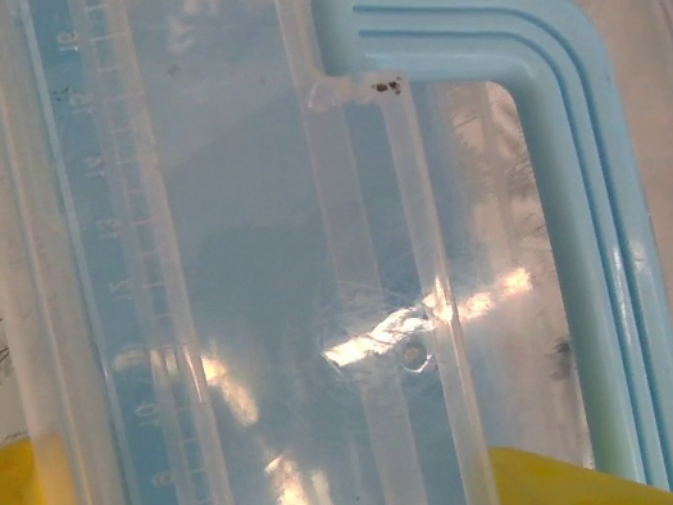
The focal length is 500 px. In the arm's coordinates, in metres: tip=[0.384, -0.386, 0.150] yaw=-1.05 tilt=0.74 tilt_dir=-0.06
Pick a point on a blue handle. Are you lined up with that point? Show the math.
Blue handle: at (513, 35)
Going straight down, the gripper lands at: (142, 412)
Error right in the picture ~ 0.050 m
Error up in the picture ~ 0.093 m
Picture right, in the arm's axes = (cos(yaw), sin(yaw)) = (cos(-1.05), sin(-1.05)) = (0.498, -0.867)
Picture up, in the arm's axes = (-sin(yaw), cos(yaw)) = (0.867, 0.498)
Move = error right * picture right + error up * picture up = 0.050 * (0.498, -0.867) + 0.093 * (0.867, 0.498) = (0.106, 0.003) m
Goal = tip + move = (0.384, -0.386) + (0.106, 0.003) = (0.490, -0.383) m
Distance to move = sqrt(0.106**2 + 0.003**2) = 0.106 m
Lined up (within 0.02 m)? 0.106 >= 0.02, so no
